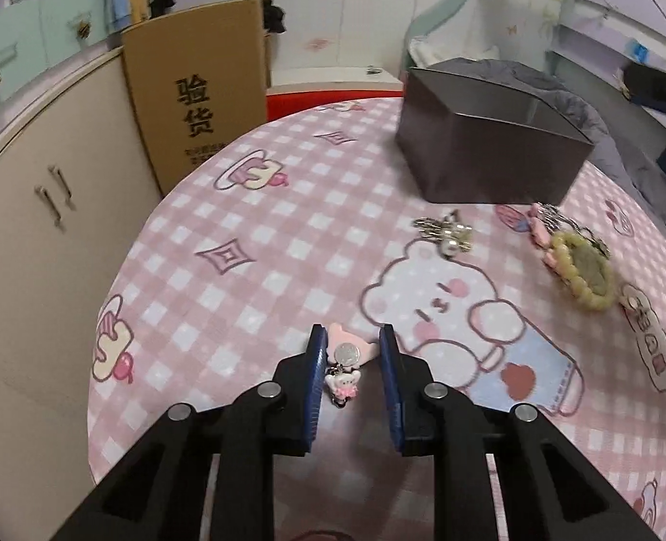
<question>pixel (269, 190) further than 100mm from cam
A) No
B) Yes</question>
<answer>B</answer>
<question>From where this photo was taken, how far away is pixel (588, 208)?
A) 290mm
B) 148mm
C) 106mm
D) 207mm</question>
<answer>D</answer>
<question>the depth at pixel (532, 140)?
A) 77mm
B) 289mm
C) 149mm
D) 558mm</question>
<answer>C</answer>
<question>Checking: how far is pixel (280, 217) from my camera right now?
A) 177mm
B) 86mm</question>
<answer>A</answer>
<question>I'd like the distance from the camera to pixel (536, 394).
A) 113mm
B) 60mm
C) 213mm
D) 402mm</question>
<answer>A</answer>
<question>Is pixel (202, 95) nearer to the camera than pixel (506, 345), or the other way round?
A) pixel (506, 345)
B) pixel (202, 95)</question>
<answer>A</answer>
